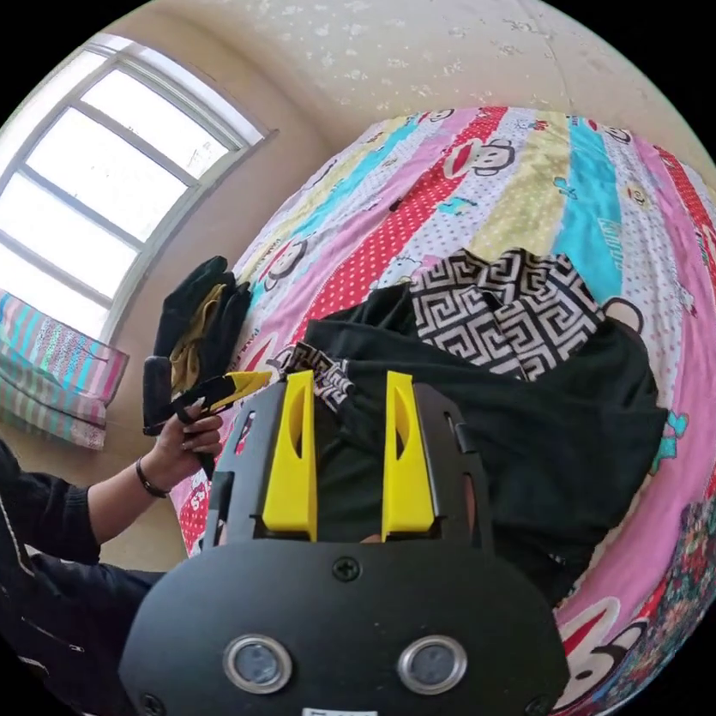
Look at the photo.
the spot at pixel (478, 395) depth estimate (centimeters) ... 25.2
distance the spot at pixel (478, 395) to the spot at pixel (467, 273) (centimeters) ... 19.5
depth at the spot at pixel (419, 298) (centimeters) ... 35.9
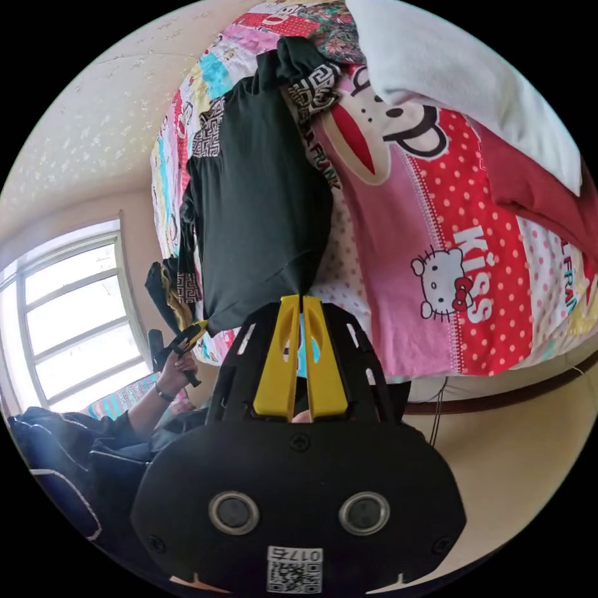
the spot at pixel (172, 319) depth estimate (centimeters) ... 61.4
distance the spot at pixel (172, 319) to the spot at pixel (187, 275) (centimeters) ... 20.5
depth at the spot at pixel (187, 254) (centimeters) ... 54.9
